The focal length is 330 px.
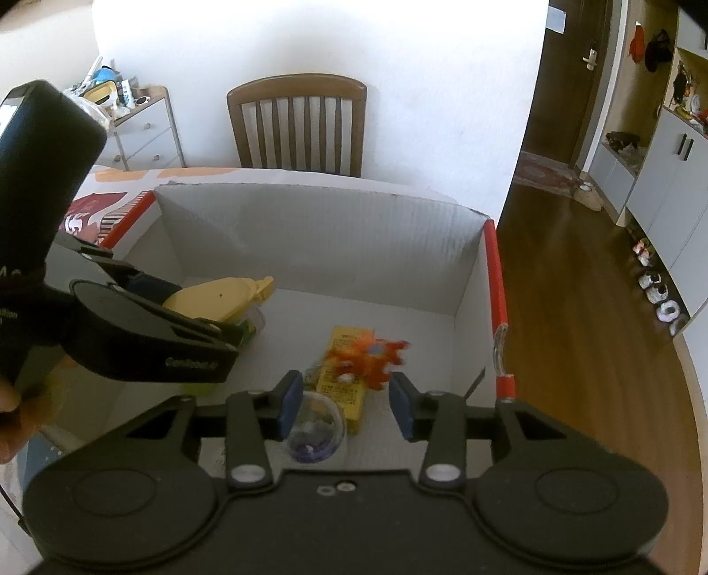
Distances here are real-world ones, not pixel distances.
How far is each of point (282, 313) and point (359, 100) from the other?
2.798 ft

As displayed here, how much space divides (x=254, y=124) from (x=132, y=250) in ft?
3.099

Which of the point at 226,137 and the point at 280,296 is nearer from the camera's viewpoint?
the point at 280,296

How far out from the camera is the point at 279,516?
45mm

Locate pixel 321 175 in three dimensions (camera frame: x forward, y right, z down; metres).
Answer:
(0.442, -0.038, -0.179)

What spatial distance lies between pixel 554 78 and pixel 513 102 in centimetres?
172.7

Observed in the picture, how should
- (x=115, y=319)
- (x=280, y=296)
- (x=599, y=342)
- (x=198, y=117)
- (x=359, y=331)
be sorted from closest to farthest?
(x=115, y=319)
(x=359, y=331)
(x=280, y=296)
(x=198, y=117)
(x=599, y=342)

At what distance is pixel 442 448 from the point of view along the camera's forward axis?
0.066 meters

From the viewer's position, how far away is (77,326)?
0.252 feet

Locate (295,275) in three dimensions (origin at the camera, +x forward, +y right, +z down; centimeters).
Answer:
(28.6, -4.6, -2.3)

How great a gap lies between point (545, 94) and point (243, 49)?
2.229 metres

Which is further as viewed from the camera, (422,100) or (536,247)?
(536,247)

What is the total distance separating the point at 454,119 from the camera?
2.930 feet

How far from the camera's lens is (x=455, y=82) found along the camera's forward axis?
798 mm

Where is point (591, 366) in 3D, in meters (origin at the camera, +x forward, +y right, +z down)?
(1.064, 1.001, 0.262)

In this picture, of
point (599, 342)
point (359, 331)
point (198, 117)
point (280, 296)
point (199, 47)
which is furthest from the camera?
point (599, 342)

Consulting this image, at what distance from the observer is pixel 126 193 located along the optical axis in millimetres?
451

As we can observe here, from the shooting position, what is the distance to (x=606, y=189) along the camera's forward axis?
1793 mm

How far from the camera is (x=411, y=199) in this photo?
8.38 inches

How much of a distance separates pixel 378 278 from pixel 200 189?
164 mm

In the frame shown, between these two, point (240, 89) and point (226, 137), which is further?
point (226, 137)

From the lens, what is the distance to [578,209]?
5.894 feet

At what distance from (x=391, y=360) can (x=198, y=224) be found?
197mm
